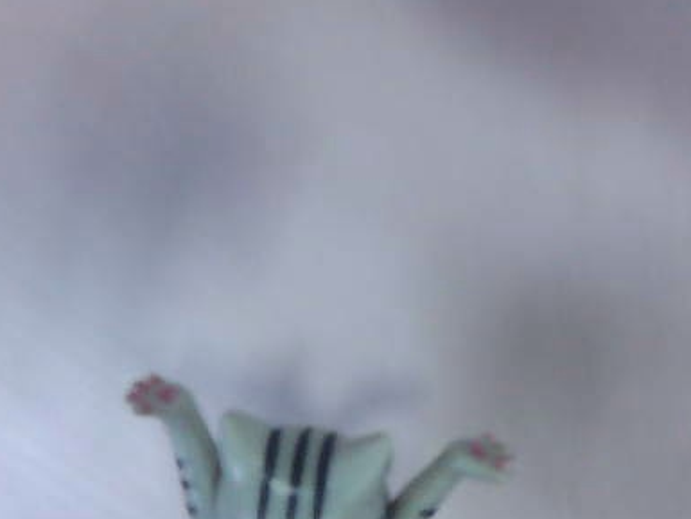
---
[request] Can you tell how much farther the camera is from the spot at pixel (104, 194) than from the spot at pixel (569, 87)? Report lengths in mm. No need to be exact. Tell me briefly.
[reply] Around 20 millimetres deeper.
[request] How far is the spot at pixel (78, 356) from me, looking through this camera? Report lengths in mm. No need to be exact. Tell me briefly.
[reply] Roughly 139 millimetres from the viewpoint.
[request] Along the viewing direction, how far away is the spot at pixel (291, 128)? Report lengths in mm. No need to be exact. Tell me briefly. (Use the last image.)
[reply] The depth is 124 millimetres.
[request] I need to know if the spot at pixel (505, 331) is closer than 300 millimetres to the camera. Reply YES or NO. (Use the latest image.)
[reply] YES
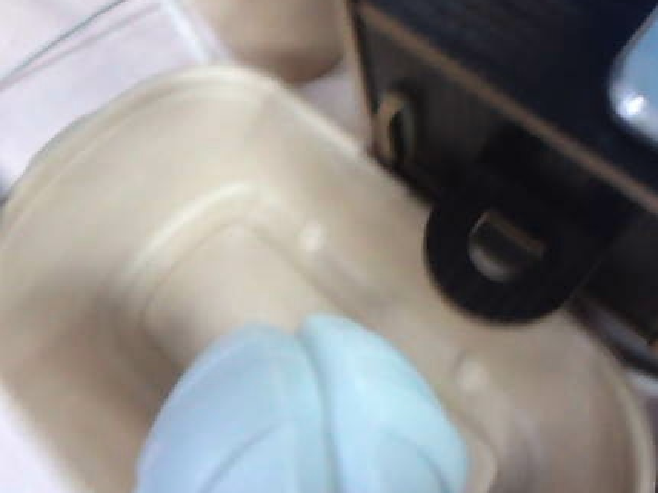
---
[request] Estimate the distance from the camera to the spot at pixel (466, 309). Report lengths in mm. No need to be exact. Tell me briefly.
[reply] The camera is 151 millimetres from the spot at pixel (466, 309).
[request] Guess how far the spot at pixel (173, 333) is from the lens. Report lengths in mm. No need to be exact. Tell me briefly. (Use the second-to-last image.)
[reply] 134 millimetres.
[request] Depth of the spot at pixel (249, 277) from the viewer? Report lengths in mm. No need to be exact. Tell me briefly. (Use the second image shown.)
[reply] 244 millimetres, roughly.
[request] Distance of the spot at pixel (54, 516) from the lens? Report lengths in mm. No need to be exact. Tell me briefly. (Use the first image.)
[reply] That's 144 millimetres.
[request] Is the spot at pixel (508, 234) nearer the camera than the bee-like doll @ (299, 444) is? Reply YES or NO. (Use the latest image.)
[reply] NO
